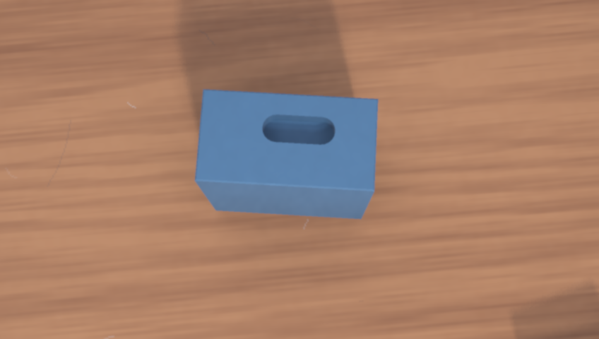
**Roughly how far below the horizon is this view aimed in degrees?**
78 deg

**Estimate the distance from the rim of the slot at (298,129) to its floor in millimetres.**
7 millimeters

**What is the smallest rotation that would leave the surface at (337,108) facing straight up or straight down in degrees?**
0 deg

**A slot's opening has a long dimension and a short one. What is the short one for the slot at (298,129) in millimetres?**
10 millimeters

